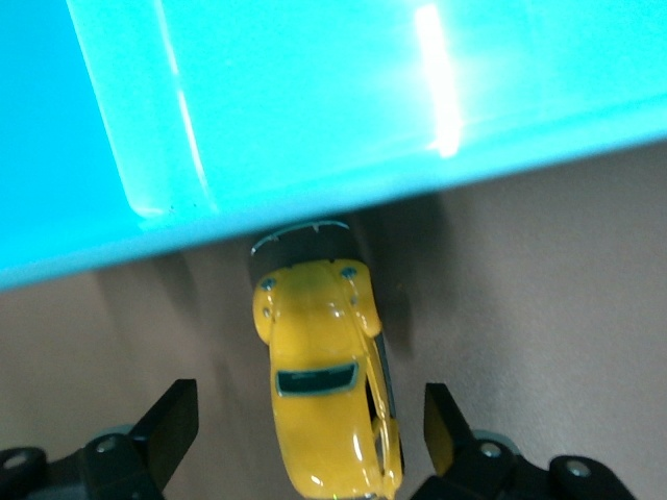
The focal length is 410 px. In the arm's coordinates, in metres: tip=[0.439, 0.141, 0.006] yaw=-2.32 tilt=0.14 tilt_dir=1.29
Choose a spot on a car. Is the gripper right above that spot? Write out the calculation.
Car: pixel (324, 395)
Spot straight below the gripper: (311, 407)
Error right in the picture ~ 0.009 m
Error up in the picture ~ 0.015 m
Picture right, in the arm's axes = (cos(yaw), sin(yaw)) = (cos(-2.32), sin(-2.32)) = (-0.681, -0.732)
Picture up, in the arm's axes = (-sin(yaw), cos(yaw)) = (0.732, -0.681)
Move = error right * picture right + error up * picture up = 0.009 * (-0.681, -0.732) + 0.015 * (0.732, -0.681) = (0.005, -0.017) m
Target = tip + move = (0.439, 0.141) + (0.005, -0.017) = (0.444, 0.124) m
Distance to move = sqrt(0.005**2 + (-0.017)**2) = 0.018 m
Lined up (within 0.02 m)? 0.018 < 0.02, so yes
